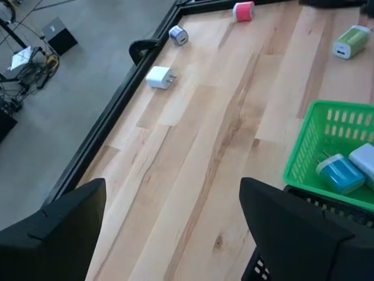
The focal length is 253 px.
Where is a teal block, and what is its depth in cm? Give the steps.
Location: (339, 173)
Endpoints: (331, 184), (350, 163)
Size in the image = √((350 − 331)² + (184 − 163)²) = 28 px
True size ≈ 2.9 cm
Depth = focal length × true size / size in the image = 253 × 2.9 / 28 = 26.2 cm
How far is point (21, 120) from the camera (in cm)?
263.0
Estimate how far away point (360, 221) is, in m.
0.225
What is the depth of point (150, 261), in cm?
33.3
